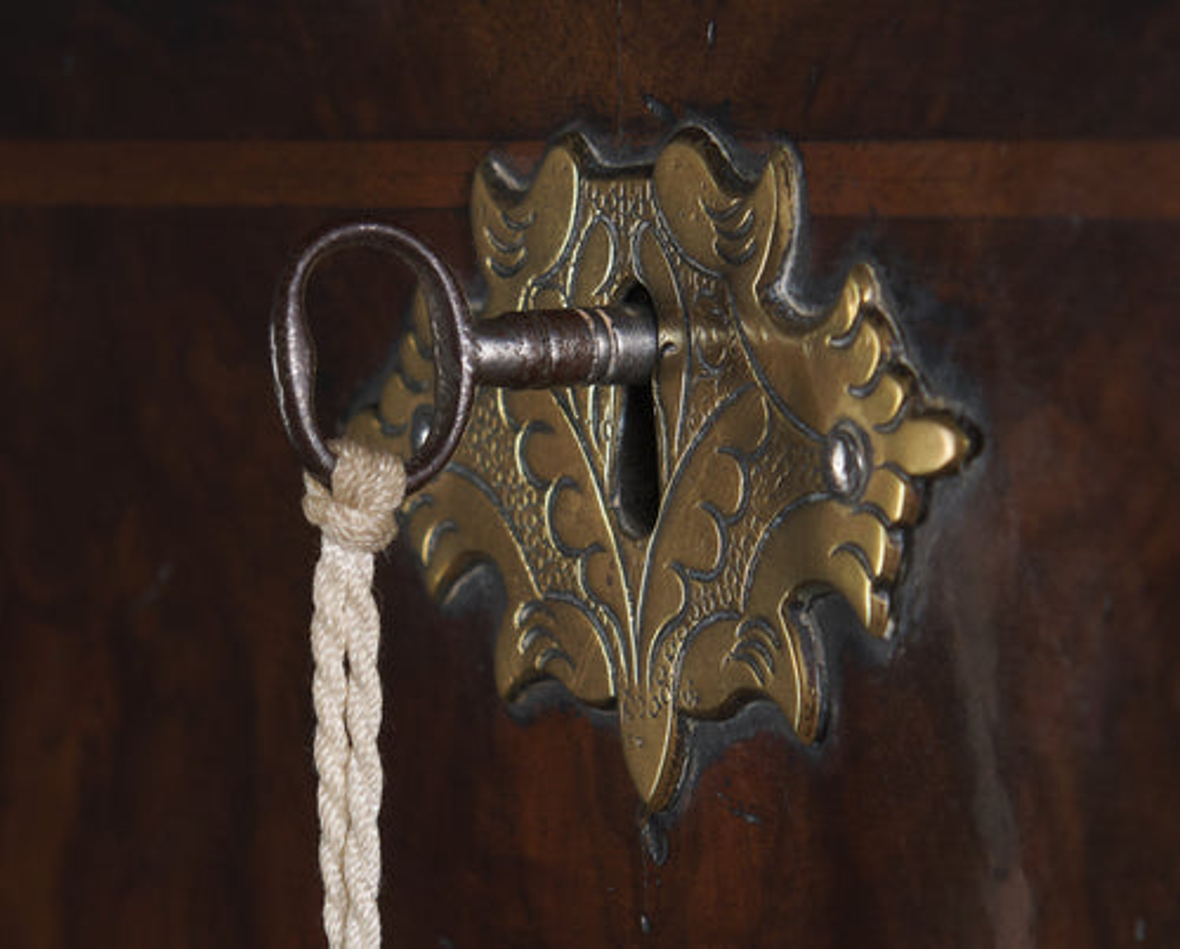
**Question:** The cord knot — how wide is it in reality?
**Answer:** 1.0cm.

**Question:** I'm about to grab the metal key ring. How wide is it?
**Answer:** 2.7cm.

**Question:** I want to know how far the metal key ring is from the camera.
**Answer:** 27.4cm.

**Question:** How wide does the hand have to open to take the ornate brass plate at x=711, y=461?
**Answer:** 7.0cm.

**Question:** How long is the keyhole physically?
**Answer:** 2.8cm.

